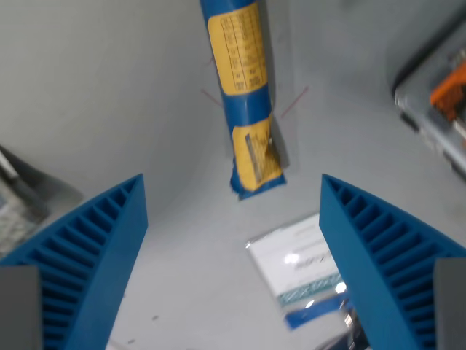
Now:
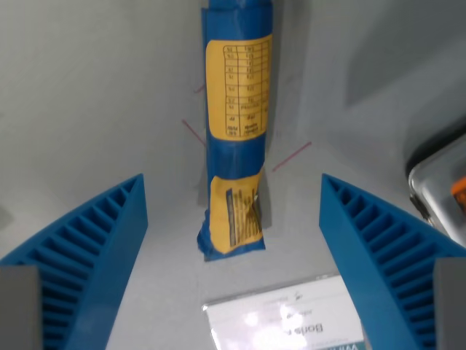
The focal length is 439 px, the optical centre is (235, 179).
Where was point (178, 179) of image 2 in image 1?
[206, 138]
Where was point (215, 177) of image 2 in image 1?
[234, 128]
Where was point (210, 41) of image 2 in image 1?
[210, 18]
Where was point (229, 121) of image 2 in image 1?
[236, 78]
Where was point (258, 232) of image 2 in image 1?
[278, 168]
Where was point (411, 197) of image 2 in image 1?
[400, 115]
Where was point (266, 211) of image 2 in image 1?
[282, 152]
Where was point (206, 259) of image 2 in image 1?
[240, 199]
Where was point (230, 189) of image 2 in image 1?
[248, 134]
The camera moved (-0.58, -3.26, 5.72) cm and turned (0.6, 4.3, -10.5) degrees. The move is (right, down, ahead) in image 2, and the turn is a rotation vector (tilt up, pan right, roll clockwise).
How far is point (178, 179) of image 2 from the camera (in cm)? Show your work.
Match in image 1: (206, 138)
Lens distortion: small
Corrected for the turn = (206, 138) rotated by (-0.6, -4.3, 10.5) degrees = (181, 135)
Disparity in y = 135 − 179 = -44 px
Pixels from centre = 135 − 179 = -44 px
Depth = (focal length × move down − pixels from centre × move ahead) / disparity = (439 × (-3.26) − (-44) × 5.72) / (-44) = (-1431.14 − (-251.68)) / (-44) = -1179.46 / (-44) = 26.8 cm
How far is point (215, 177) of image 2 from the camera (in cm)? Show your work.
Match in image 1: (234, 128)
Lens distortion: small
Corrected for the turn = (234, 128) rotated by (-0.6, -4.3, 10.5) degrees = (210, 130)
Disparity in y = 130 − 177 = -47 px
Pixels from centre = 130 − 179 = -49 px
Depth = (focal length × move down − pixels from centre × move ahead) / disparity = (439 × (-3.26) − (-49) × 5.72) / (-47) = (-1431.14 − (-280.28)) / (-47) = -1150.86 / (-47) = 24.5 cm
